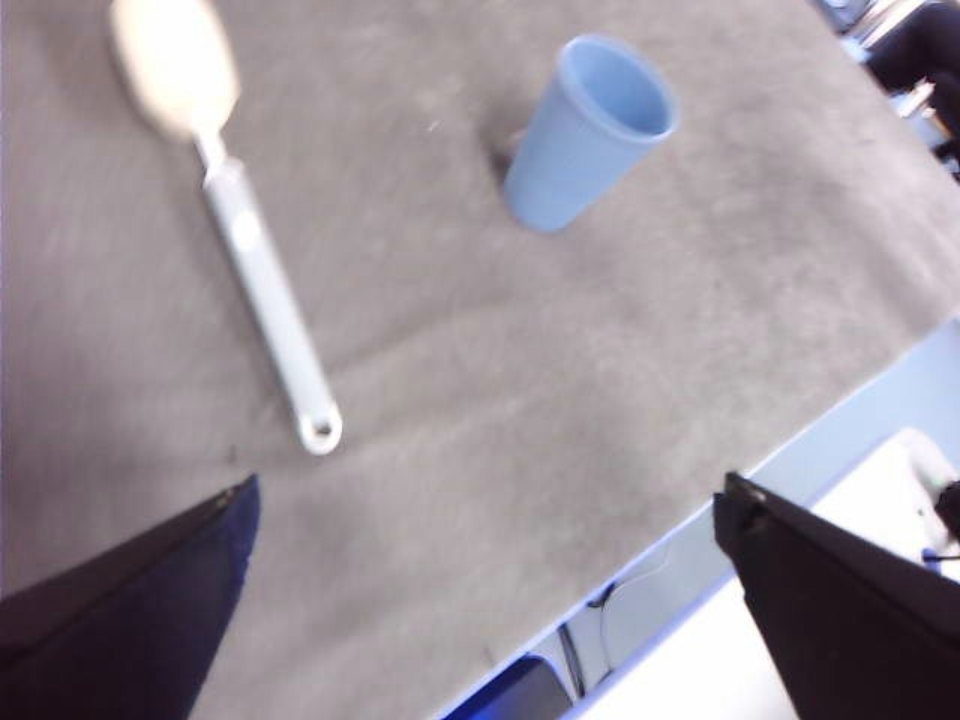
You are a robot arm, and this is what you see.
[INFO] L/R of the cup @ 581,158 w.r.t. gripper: Right.
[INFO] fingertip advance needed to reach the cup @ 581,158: 0.31 meters.
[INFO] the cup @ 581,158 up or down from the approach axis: Up.
